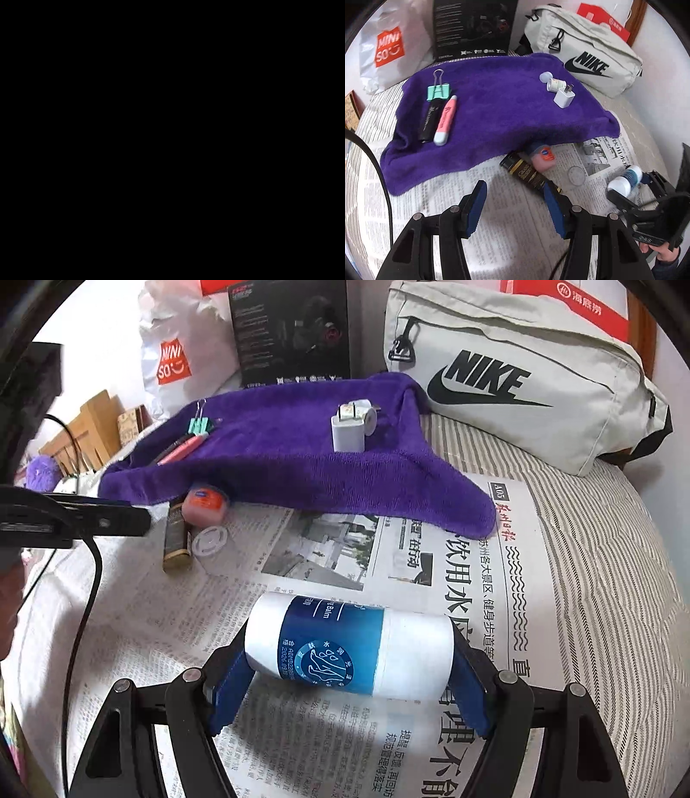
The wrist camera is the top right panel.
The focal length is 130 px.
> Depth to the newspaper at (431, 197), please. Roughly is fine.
122 mm
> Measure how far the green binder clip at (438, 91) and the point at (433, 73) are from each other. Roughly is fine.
64 mm
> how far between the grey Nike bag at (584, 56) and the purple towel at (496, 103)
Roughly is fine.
263 mm
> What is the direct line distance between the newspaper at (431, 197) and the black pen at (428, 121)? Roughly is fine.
102 mm
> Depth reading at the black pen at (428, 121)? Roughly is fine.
152 mm
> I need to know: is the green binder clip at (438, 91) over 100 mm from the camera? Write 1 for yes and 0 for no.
1
